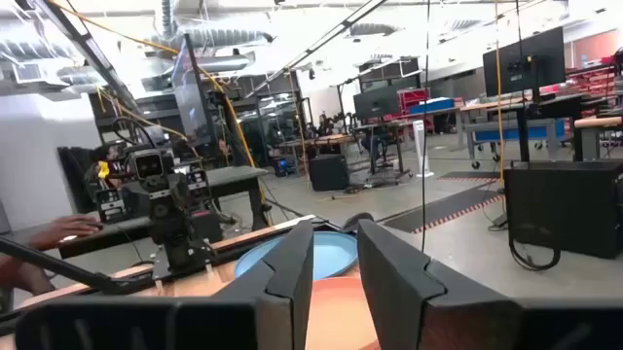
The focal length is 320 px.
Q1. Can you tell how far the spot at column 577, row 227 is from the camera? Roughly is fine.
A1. 1.9 m

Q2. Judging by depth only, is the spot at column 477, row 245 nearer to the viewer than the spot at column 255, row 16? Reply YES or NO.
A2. YES

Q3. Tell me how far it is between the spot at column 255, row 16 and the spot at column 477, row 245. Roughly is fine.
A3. 4.2 m

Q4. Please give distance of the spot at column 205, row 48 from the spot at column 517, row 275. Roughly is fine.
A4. 4.6 m

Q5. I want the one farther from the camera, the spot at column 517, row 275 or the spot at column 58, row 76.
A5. The spot at column 58, row 76

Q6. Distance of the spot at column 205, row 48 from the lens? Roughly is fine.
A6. 4.6 m

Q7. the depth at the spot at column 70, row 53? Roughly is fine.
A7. 4.1 m

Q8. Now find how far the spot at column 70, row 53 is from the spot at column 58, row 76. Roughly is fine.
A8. 0.4 m

